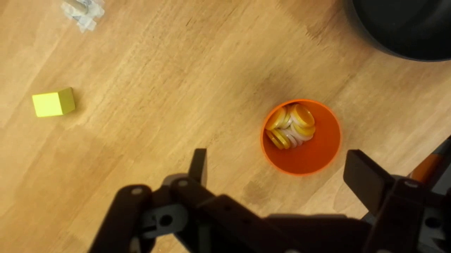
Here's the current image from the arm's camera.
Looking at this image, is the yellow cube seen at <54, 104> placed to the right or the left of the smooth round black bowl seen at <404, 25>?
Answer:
left
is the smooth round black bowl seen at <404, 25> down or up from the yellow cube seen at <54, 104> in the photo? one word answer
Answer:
up
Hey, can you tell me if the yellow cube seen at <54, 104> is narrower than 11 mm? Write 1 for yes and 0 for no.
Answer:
0
